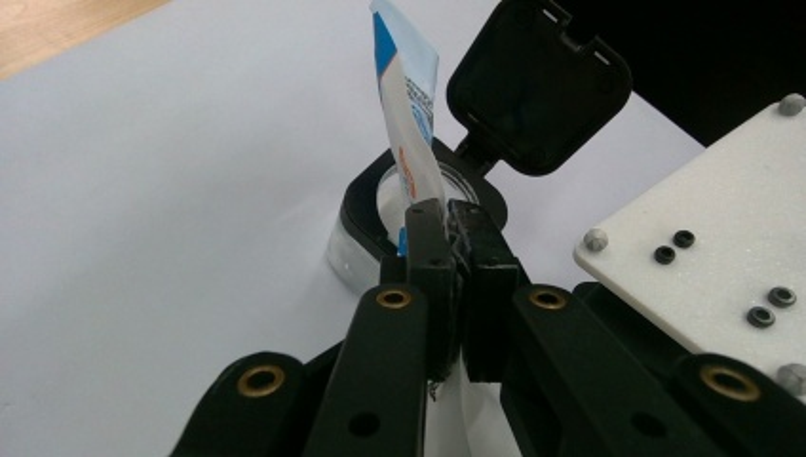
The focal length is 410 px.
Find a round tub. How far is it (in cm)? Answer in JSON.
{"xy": [367, 237], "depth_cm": 19.7}
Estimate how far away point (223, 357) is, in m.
0.231
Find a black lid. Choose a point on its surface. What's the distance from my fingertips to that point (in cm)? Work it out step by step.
Where the fingertips would meet: at (439, 235), depth ≈ 11.2 cm
Black lid: at (540, 86), depth ≈ 19.7 cm
Forward = object depth - fingertip depth = 19.7 - 11.2 = 8.5 cm
Right of the fingertips ≈ 5.6 cm
Down from the fingertips ≈ -7.0 cm
Distance = sqrt(forward^2 + right^2 + down^2) = sqrt(8.5^2 + 5.6^2 + (-7.0)^2) = 12.4 cm
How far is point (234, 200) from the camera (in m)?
0.268
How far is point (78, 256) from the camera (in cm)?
23.0
